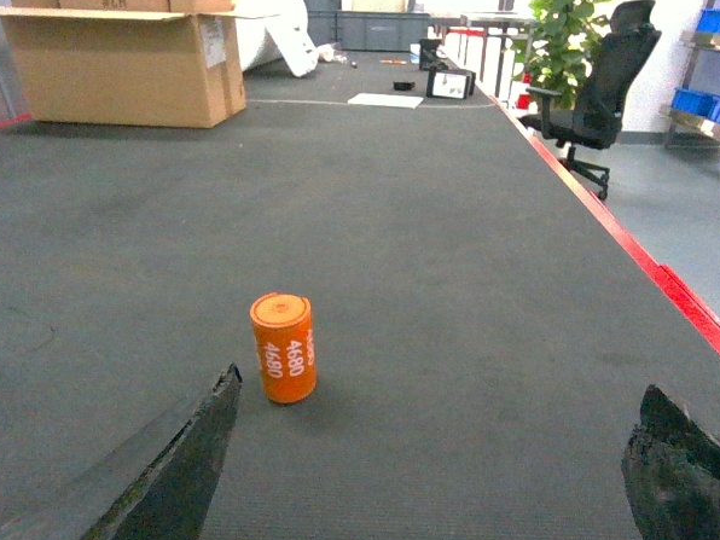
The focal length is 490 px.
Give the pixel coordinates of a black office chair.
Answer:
[599,76]

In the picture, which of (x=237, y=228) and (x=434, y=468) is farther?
(x=237, y=228)

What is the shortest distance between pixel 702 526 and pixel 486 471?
11.46 inches

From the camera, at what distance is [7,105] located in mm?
1272

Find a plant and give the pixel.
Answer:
(569, 24)

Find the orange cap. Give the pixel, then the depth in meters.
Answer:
(283,348), 0.367 meters

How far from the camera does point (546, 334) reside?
48.3 centimetres

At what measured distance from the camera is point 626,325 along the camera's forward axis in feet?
1.622

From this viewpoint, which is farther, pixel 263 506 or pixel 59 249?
pixel 59 249

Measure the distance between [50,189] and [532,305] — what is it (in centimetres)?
79.2

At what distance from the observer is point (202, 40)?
1104mm

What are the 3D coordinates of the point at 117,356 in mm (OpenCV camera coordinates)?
(-221, 80, 449)

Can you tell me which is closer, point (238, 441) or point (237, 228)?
point (238, 441)

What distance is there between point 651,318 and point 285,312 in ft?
1.297

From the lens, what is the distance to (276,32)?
1834 mm

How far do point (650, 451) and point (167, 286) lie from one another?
0.544 metres

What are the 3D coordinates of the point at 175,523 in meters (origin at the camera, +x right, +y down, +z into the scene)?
(-0.029, 0.040, 0.076)

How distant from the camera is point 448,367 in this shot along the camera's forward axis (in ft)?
1.433

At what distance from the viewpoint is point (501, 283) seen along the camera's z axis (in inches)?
22.40

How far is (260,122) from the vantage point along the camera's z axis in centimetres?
125.2
